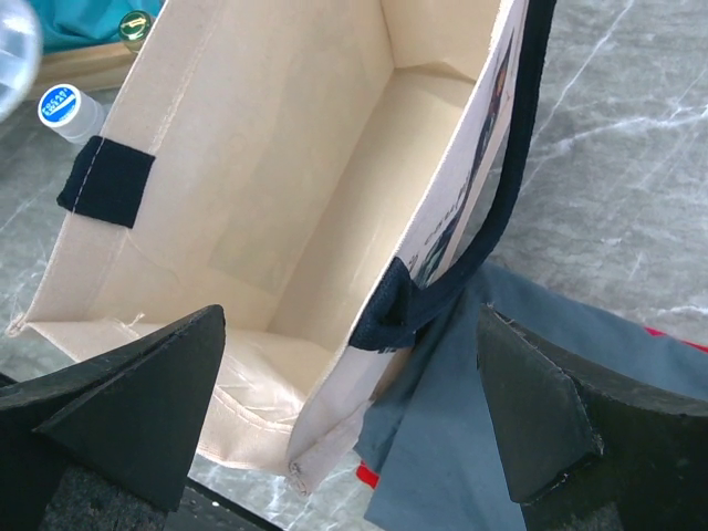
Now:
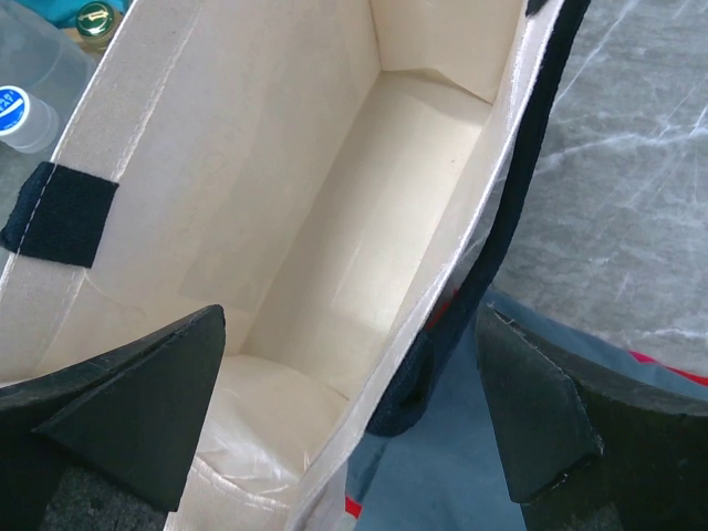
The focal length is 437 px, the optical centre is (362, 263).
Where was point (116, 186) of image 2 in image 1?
[153, 158]
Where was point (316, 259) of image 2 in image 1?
[336, 245]
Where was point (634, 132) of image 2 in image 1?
[644, 115]
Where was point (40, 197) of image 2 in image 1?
[91, 165]
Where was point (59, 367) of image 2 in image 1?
[105, 316]
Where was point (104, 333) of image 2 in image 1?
[142, 290]
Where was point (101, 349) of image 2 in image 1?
[140, 304]
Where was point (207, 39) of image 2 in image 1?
[230, 33]
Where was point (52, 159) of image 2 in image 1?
[101, 134]
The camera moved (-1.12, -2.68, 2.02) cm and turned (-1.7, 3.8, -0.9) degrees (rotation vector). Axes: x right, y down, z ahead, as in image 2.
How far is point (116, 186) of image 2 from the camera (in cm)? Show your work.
In image 1: (153, 158)
Lens distortion: small
Corrected for the turn = (153, 158) rotated by (1.7, -3.8, 0.9) degrees = (116, 137)
Shift in y = 137 - 186 = -49 px
Pixels from centre = 137 - 263 = -126 px
Depth = (focal length * move down - pixels from centre * move ahead) / shift = (437 * (-2.68) - (-126) * 2.02) / (-49) = (-1171.16 - (-254.52)) / (-49) = -916.64 / (-49) = 18.7 cm
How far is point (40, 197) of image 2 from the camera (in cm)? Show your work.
In image 1: (91, 165)
Lens distortion: small
Corrected for the turn = (91, 165) rotated by (1.7, -3.8, 0.9) degrees = (49, 142)
Shift in y = 142 - 197 = -55 px
Pixels from centre = 142 - 263 = -121 px
Depth = (focal length * move down - pixels from centre * move ahead) / shift = (437 * (-2.68) - (-121) * 2.02) / (-55) = (-1171.16 - (-244.42)) / (-55) = -926.74 / (-55) = 16.8 cm
